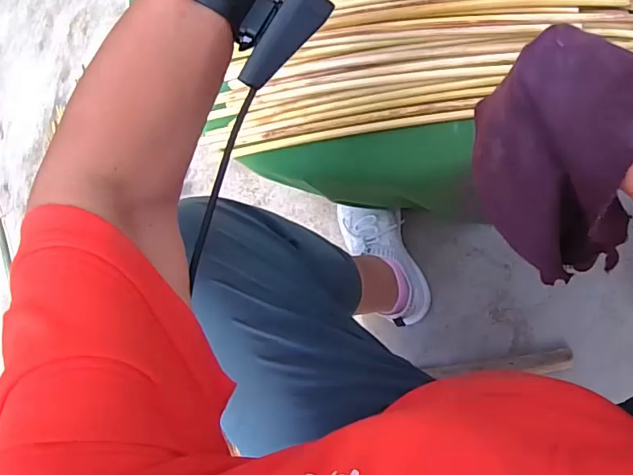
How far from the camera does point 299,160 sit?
57.7cm

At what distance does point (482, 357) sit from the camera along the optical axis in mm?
705

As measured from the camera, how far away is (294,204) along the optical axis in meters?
0.827

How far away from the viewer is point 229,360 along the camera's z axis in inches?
14.71

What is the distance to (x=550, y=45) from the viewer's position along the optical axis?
0.198m

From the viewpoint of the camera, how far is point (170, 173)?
11.12 inches

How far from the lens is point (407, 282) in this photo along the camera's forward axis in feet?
2.197

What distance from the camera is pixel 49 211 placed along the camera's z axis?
22.1cm
